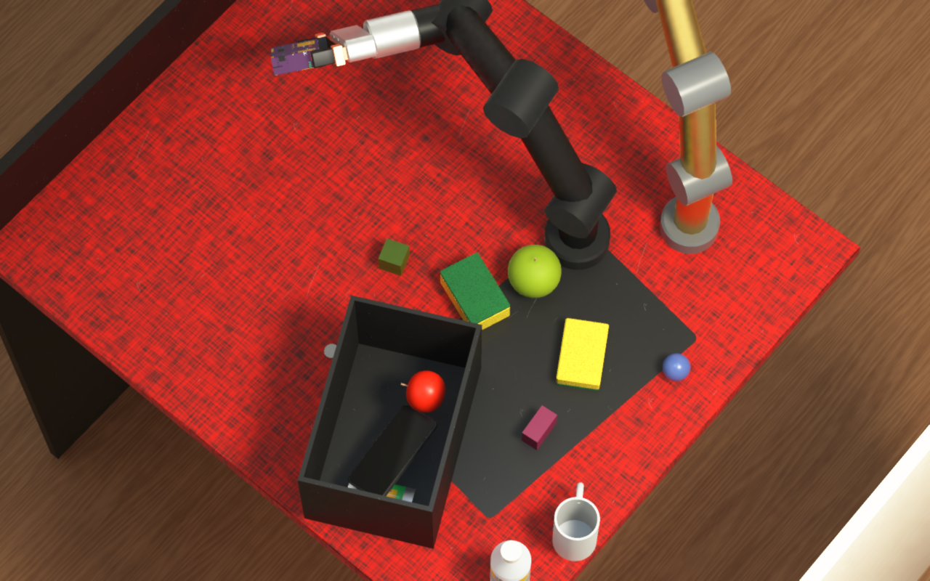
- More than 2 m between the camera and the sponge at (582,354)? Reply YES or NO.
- YES.
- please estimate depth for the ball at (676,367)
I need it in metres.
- 3.89 m.
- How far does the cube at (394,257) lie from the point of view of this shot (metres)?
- 3.97 m.
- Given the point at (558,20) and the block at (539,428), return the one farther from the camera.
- The point at (558,20).
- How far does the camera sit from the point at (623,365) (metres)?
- 3.94 m.
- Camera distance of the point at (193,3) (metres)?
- 4.08 m.
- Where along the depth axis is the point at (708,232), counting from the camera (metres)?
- 3.99 m.
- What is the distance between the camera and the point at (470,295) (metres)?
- 3.94 m.
